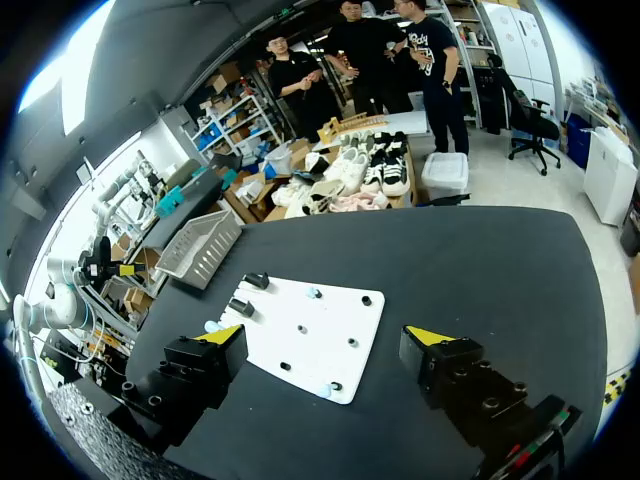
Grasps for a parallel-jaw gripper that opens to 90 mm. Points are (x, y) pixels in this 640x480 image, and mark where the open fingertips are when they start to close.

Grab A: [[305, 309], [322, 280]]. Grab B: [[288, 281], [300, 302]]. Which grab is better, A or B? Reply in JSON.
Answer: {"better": "A", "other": "misses"}

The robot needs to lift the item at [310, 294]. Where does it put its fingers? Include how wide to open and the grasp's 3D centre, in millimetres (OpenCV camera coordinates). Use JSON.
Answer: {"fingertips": [[311, 284], [319, 306]], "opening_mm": 47, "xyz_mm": [-14, 67, 321]}

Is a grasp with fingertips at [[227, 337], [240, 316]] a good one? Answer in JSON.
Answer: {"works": false, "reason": "misses"}

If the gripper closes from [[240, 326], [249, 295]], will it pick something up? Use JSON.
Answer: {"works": true}

